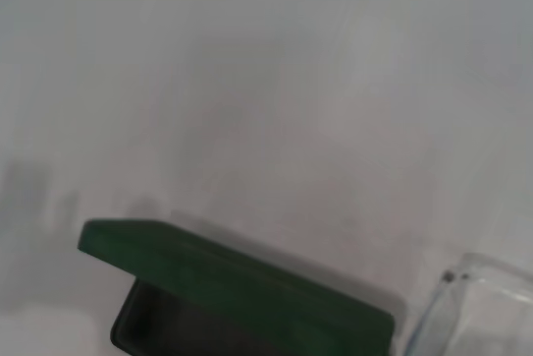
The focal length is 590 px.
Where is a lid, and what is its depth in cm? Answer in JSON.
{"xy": [314, 322], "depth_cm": 24.1}
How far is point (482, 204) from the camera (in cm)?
29.8
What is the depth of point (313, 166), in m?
0.345
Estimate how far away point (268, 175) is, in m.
0.355
